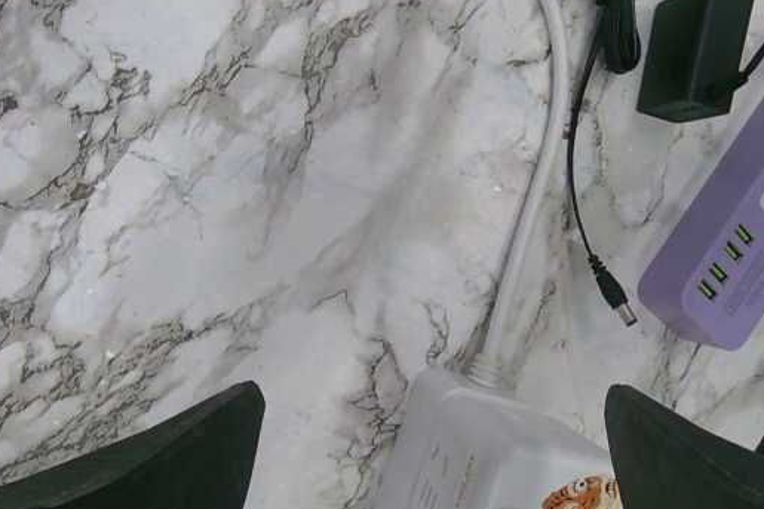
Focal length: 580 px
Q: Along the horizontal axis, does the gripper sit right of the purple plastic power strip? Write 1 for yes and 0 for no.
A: 0
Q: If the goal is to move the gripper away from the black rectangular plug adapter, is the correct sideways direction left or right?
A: left
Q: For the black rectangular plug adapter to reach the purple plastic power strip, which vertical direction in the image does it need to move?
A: down
